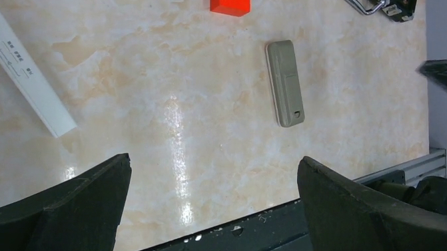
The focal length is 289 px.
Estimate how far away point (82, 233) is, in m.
0.10
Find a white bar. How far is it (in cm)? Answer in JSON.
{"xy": [10, 57], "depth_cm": 25.9}
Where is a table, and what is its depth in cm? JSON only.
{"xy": [143, 87], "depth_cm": 35.1}
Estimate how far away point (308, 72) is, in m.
0.49
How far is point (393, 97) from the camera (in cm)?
62.4
